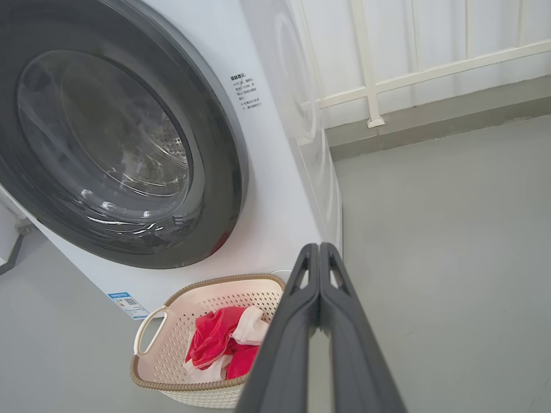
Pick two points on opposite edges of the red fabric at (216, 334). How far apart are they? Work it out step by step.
Real span ≈ 11.2 cm
Opposite edges: (208, 366), (223, 308)
Apparent span = sqrt((223 - 208)^2 + (366 - 308)^2) = 60 px
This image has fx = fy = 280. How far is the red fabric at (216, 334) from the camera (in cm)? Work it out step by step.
Depth = focal length * real span / apparent span = 280 * 11.2 / 60 = 52.3 cm
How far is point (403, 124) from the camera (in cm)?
128.0
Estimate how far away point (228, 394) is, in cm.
47.6
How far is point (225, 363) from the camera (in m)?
0.56
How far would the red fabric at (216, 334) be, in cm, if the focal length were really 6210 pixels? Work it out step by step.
Depth = focal length * real span / apparent span = 6210 * 11.2 / 60 = 1159.2 cm
